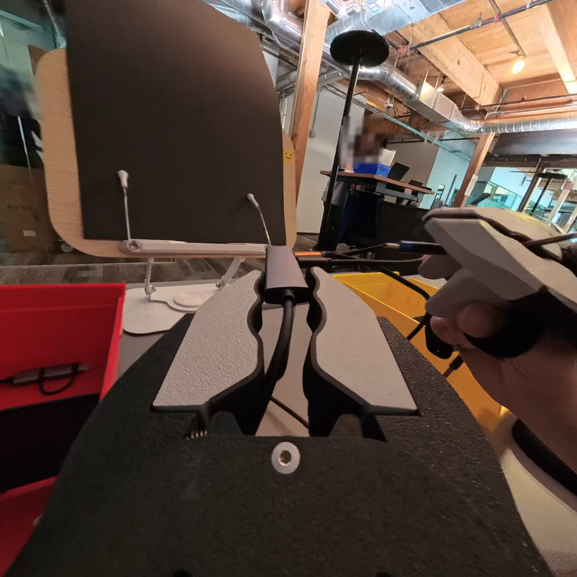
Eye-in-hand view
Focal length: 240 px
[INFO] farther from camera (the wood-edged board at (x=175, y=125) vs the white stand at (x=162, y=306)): The white stand
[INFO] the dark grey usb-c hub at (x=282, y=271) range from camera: 130 mm
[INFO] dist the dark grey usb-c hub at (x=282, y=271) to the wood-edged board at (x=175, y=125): 340 mm
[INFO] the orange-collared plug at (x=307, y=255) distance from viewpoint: 166 mm
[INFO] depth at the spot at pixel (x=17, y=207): 2204 mm
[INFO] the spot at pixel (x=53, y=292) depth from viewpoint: 250 mm
